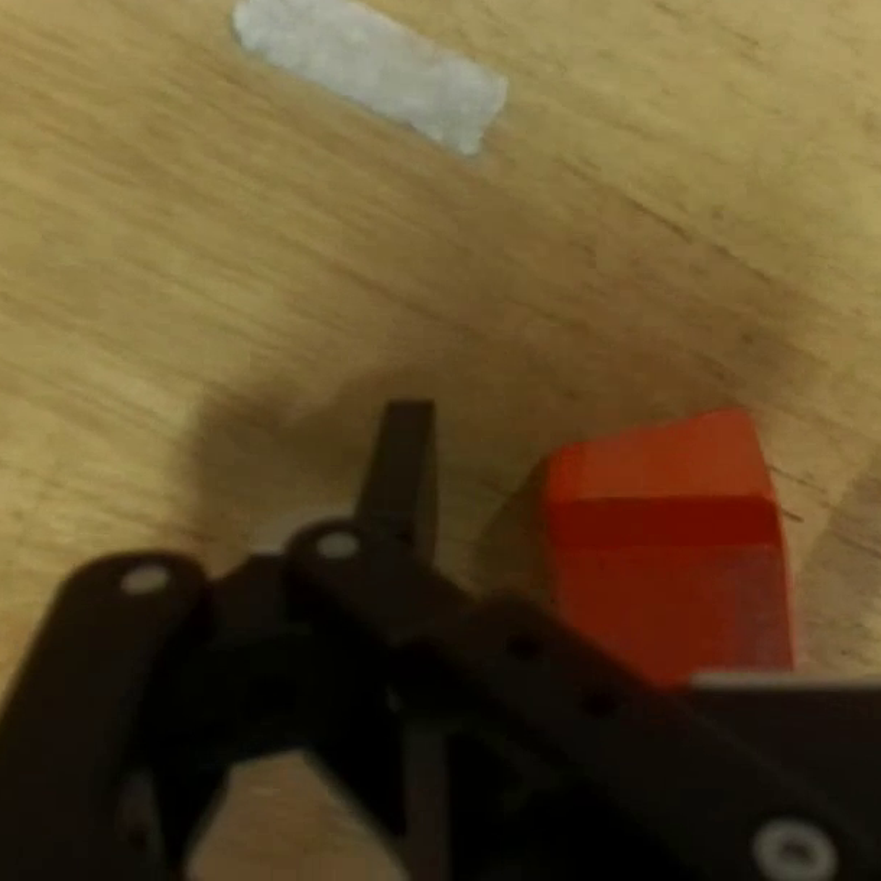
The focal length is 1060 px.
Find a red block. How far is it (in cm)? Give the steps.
Pixel: (672, 585)
Edge pixels: (546, 573), (782, 535)
Size in the image = sqrt((782 - 546)^2 + (573 - 535)^2) = 239 px
Actual size: about 3.3 cm
Depth = focal length * actual size / size in the image = 1060 * 3.3 / 239 = 14.6 cm
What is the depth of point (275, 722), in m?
0.114
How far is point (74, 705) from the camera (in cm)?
8.9
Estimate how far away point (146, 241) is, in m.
0.158
